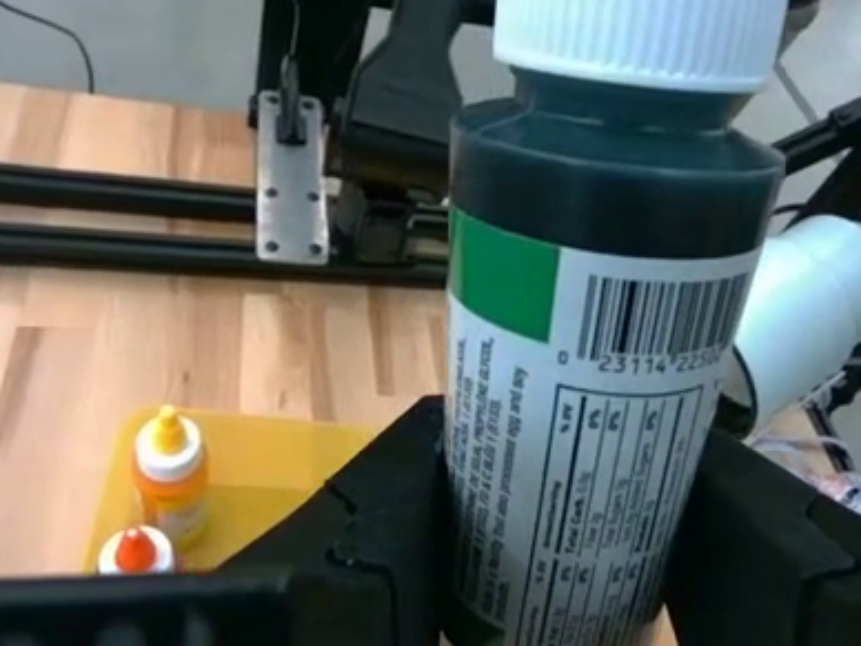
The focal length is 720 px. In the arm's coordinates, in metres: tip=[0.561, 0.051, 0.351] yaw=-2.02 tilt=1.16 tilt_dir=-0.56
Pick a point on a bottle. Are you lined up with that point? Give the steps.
Bottle: pixel (613, 189)
Where the gripper would land if lowered straight down: (556, 431)
Gap right in the image ≈ -0.015 m (measured in the arm's xy plane; from this camera angle, the point appears right of the landing spot)
Gap up in the image ≈ -0.016 m (measured in the arm's xy plane; from this camera angle, the point appears above the landing spot)
Image right, in the arm's axes = (cos(yaw), sin(yaw)) = (cos(-2.02), sin(-2.02)) = (-0.434, -0.901)
Image up, in the arm's axes = (-sin(yaw), cos(yaw)) = (0.901, -0.434)
Move = gap right × image right + gap up × image up = -0.015 × (-0.434, -0.901) + (-0.016) × (0.901, -0.434) = (-0.008, 0.020) m
Target = tip + move = (0.561, 0.051) + (-0.008, 0.020) = (0.553, 0.071) m
Distance to move = √((-0.008)² + 0.020²) = 0.022 m
Lined up (within 0.02 m)? 0.022 ≥ 0.02, so no
